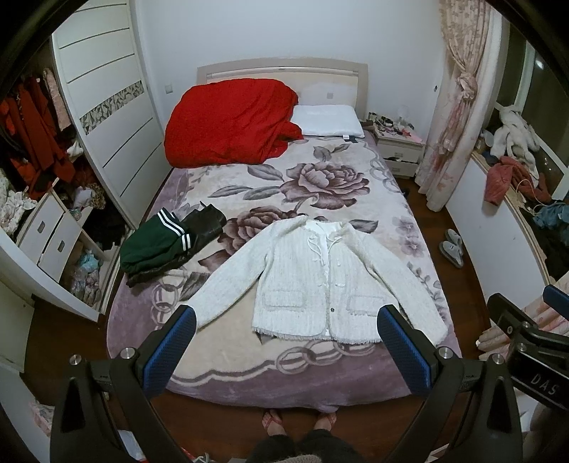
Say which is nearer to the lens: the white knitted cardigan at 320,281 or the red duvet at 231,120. The white knitted cardigan.
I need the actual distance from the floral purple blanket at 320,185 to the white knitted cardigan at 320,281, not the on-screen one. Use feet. About 2 ft.
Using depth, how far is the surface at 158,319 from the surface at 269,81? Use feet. About 5 ft.
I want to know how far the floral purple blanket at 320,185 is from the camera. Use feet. About 4 ft.
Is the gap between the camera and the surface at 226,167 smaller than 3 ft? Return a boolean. False
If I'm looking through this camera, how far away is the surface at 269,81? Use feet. About 4 ft.
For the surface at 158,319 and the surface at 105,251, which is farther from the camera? The surface at 105,251.
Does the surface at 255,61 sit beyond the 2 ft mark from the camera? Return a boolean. True
